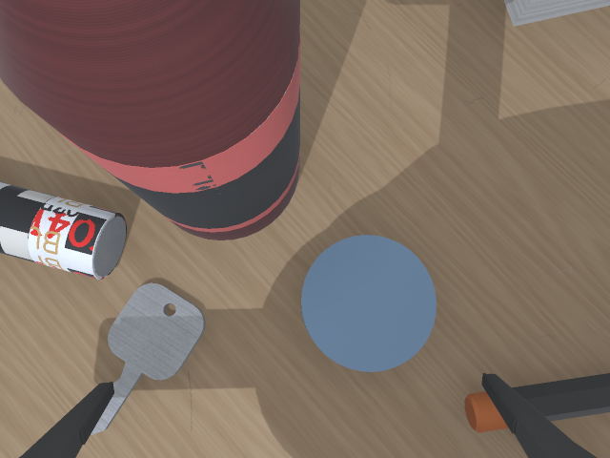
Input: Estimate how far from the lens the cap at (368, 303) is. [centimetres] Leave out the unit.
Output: 14.4
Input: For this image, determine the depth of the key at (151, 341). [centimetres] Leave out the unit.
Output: 14.9
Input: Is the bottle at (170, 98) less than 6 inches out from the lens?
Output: yes
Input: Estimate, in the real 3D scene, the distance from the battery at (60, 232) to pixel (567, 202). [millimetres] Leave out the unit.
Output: 160
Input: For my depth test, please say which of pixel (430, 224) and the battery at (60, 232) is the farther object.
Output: pixel (430, 224)
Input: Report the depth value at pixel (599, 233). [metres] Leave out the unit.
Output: 0.160
